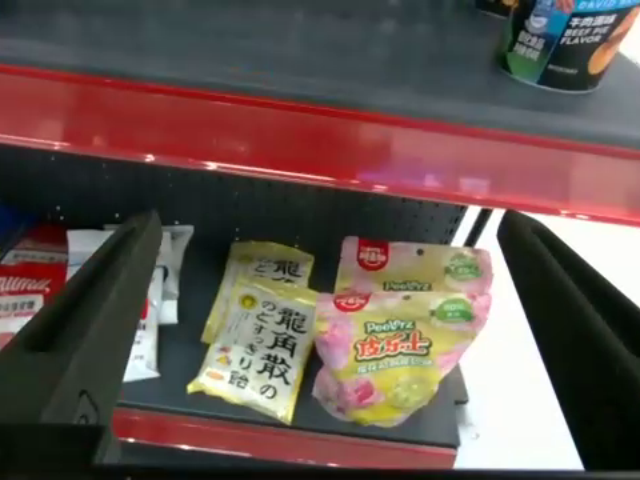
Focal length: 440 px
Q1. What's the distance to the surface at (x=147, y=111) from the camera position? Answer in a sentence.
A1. The distance between the lens and the surface at (x=147, y=111) is 0.217 m.

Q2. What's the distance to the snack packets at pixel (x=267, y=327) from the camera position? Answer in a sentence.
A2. The distance between the lens and the snack packets at pixel (x=267, y=327) is 0.602 m.

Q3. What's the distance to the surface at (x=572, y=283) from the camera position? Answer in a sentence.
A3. The distance between the lens and the surface at (x=572, y=283) is 0.101 m.

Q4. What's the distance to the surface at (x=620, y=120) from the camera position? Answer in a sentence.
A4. The distance between the lens and the surface at (x=620, y=120) is 0.255 m.

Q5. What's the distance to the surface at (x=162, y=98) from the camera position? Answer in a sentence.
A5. The distance between the lens and the surface at (x=162, y=98) is 0.215 m.

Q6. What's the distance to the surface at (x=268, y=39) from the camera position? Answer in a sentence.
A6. The distance between the lens and the surface at (x=268, y=39) is 0.281 m.

